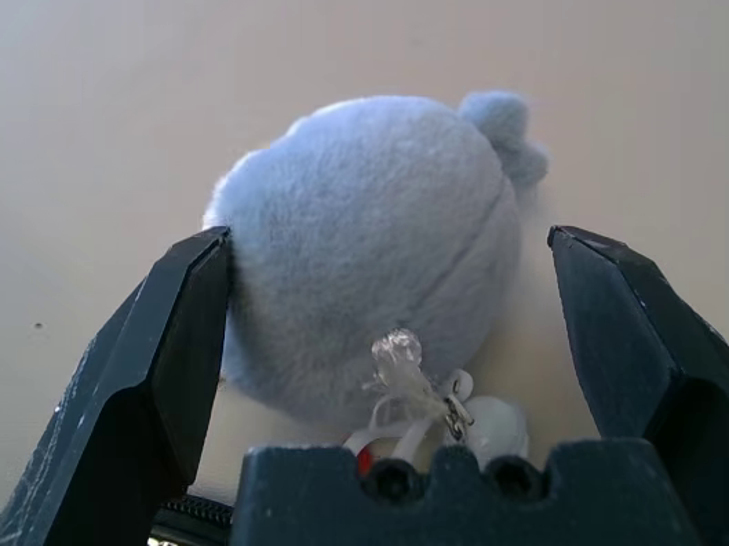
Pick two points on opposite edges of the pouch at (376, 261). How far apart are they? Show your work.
Actual size ≈ 6.4 cm
Endpoints: (235, 281), (518, 242)
Apparent size = √((518 - 235)² + (281 - 242)²) = 286 px
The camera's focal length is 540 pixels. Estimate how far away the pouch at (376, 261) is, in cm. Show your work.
Distance = focal length × actual size / apparent size = 540 × 6.4 / 286 = 12.1 cm
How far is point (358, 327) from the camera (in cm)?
11.4
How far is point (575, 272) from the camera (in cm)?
11.0
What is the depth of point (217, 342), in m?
0.104
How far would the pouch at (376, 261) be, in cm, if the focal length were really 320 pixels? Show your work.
Distance = focal length × actual size / apparent size = 320 × 6.4 / 286 = 7.2 cm
